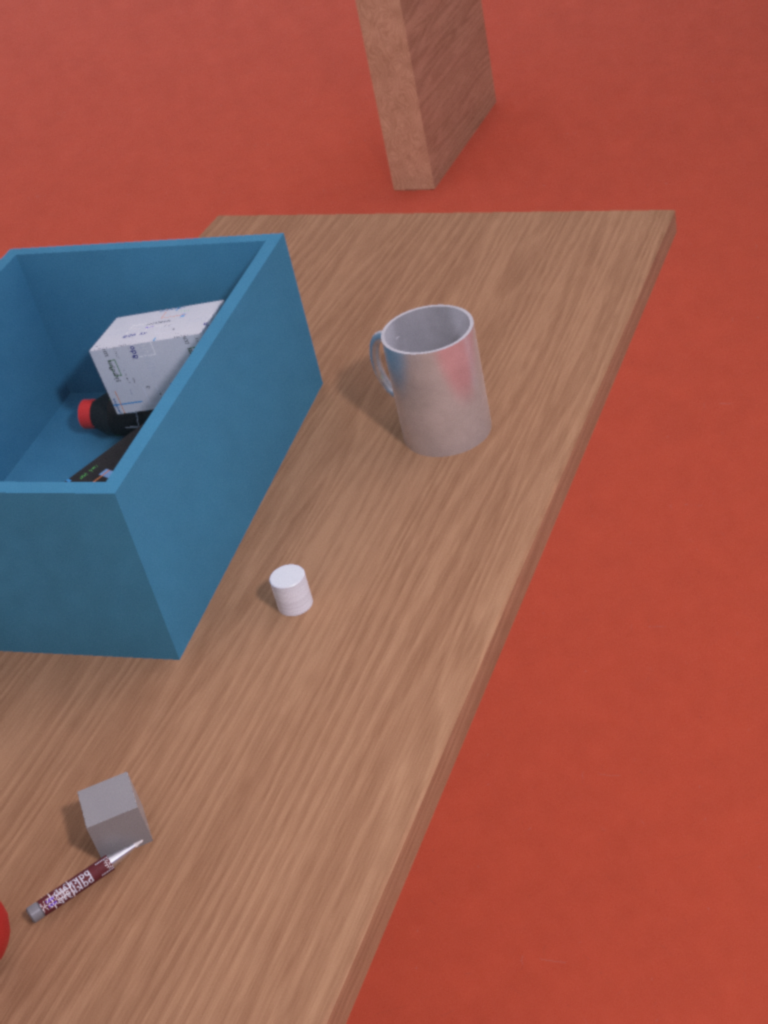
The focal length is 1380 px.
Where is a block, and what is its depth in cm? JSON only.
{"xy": [114, 814], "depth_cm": 94.3}
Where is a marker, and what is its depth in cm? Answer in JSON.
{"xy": [78, 883], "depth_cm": 93.6}
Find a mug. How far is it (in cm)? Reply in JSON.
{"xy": [434, 379], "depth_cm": 121.4}
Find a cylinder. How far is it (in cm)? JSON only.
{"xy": [291, 590], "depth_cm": 111.1}
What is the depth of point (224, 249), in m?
1.32
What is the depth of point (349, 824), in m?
0.94
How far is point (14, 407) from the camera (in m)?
1.39
